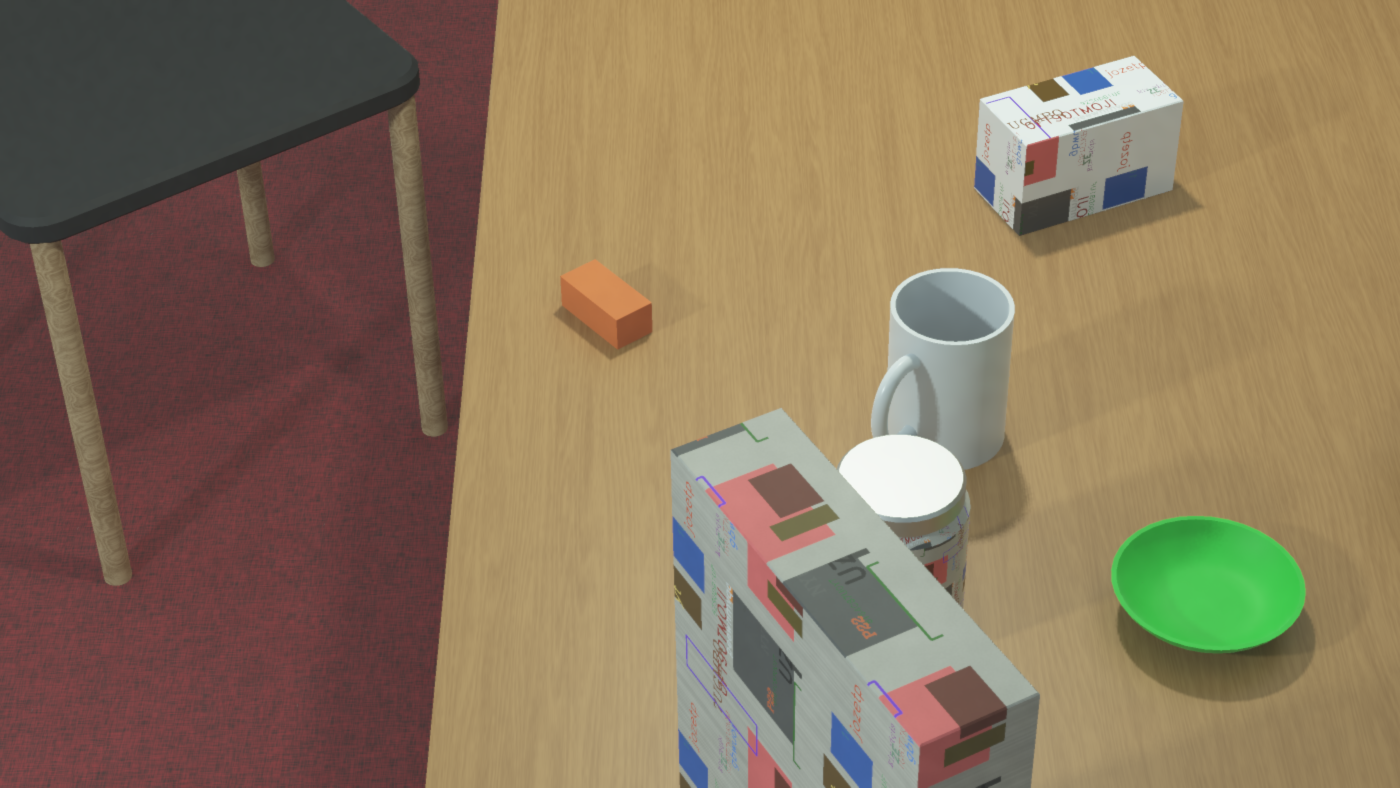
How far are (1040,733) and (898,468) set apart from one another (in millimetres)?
165

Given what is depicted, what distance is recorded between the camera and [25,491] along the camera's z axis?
2.771m

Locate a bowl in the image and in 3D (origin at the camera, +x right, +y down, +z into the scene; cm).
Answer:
[1208,584], at (29.5, 11.1, 152.2)

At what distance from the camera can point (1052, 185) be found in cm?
177.2

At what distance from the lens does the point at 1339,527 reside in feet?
5.128

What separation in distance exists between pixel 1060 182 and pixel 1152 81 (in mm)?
99

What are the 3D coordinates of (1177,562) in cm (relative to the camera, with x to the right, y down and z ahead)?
(28.0, 9.9, 153.4)

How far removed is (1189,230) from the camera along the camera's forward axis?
1.791 metres

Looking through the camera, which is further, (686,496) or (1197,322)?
(1197,322)

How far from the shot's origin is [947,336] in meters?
1.629

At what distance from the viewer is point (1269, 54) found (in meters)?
1.957

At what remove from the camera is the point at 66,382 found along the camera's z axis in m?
2.488

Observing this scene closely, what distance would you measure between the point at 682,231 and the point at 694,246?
0.019 meters

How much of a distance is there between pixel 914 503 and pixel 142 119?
4.226 ft

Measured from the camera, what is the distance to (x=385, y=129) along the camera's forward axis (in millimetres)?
3280

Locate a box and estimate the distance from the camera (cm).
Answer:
(1077, 144), 175.9 cm

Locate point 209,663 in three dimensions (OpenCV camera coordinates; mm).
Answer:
(-482, 265, 2574)

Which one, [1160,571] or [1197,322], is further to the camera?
[1197,322]

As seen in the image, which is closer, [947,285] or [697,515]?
[697,515]
